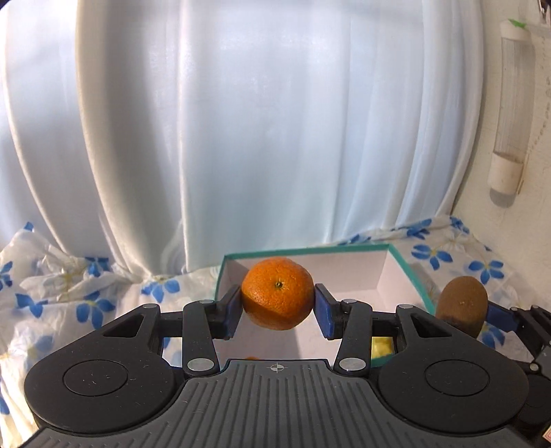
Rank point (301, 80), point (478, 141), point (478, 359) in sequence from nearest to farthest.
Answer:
point (478, 359) < point (301, 80) < point (478, 141)

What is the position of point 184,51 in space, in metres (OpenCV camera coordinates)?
(-0.126, -0.241, 0.277)

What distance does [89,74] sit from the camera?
0.25 m

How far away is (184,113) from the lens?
0.33 m

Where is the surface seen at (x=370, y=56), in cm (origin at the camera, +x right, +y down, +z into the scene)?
(16.9, -30.7, 36.5)

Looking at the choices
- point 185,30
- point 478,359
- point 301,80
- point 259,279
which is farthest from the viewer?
point 301,80

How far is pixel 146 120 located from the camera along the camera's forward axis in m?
0.34

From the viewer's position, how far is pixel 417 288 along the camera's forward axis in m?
0.33

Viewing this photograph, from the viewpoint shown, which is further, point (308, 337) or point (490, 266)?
point (490, 266)

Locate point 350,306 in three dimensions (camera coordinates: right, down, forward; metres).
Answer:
(0.031, 0.032, 0.098)

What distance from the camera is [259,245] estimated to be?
0.54 metres

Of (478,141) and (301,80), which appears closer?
(301,80)

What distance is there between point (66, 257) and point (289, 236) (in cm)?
48.4

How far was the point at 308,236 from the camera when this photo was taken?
1.832 ft

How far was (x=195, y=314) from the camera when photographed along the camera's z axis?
0.292 ft

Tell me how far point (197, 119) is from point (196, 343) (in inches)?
13.72

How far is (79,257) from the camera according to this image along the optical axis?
432mm

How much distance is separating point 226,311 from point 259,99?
35.7cm

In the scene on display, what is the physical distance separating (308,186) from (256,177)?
0.10 metres

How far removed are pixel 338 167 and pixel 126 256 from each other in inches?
18.08

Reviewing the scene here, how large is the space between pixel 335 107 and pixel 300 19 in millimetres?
170

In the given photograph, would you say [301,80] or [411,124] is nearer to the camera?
[301,80]

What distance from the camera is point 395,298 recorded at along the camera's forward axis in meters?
0.40
